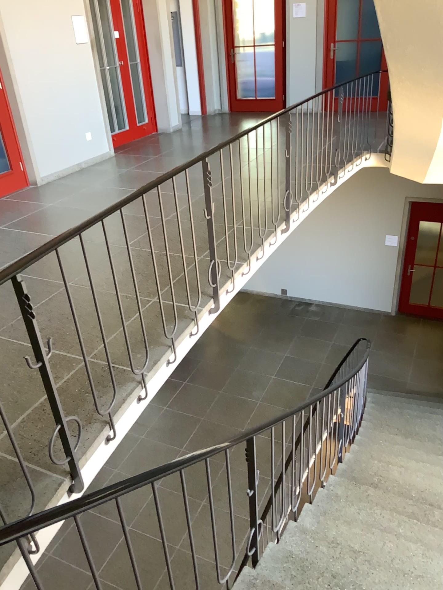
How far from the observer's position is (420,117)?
363 centimetres

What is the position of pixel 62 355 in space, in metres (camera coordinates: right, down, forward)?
(-0.78, 0.33, 2.43)

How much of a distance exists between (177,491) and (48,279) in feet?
6.22

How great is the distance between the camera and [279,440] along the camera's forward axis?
2.62 meters

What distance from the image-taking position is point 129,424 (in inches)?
94.3

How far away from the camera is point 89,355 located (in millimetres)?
2463

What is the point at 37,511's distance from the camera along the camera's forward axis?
1.65 metres

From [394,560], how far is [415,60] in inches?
114

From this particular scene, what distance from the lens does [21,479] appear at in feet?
6.39

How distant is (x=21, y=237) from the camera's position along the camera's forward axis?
13.9 feet

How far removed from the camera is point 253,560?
2.57m

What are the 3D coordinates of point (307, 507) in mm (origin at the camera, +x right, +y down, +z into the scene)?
(571, 1446, 3244)

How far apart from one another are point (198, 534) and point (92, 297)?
3.37 ft

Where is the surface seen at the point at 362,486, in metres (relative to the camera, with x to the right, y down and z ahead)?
(1.09, 1.53, 3.79)

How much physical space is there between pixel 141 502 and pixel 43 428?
2.23 feet

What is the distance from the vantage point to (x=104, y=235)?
2139 millimetres

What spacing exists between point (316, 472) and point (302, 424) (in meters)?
0.64

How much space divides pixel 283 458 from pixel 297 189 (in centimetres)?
257
